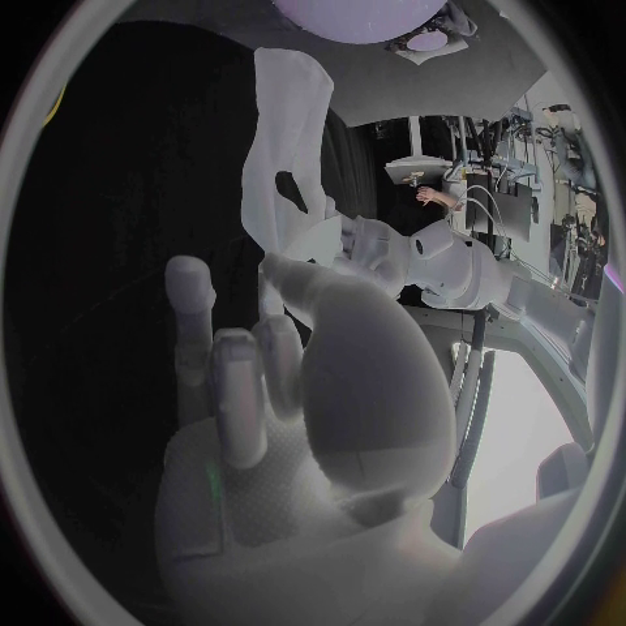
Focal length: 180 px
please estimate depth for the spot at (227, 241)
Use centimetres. 56.2 cm.
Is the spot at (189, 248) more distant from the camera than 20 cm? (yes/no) Yes.
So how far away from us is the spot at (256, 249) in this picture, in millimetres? 685 mm.
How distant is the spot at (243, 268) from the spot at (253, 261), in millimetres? 57 mm.
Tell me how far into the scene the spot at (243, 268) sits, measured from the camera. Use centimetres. 64.0 cm.
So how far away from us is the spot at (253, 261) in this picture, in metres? 0.680 m.
